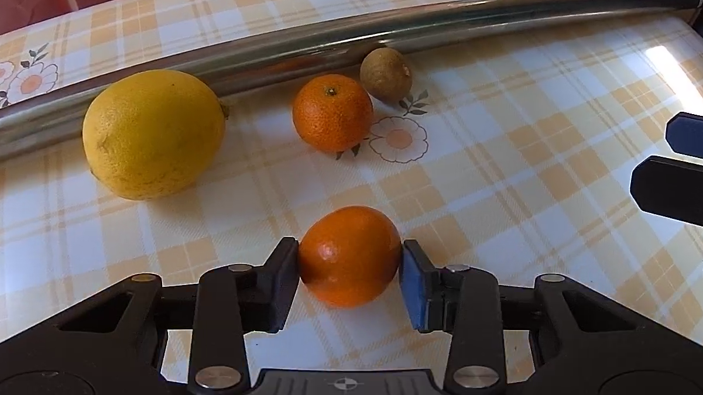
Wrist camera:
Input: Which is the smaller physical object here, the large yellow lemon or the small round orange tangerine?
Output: The small round orange tangerine
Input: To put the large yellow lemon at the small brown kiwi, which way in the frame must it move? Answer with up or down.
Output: Up
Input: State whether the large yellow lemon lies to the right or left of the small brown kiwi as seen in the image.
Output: Left
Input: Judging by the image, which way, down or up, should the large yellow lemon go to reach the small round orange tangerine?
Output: Down
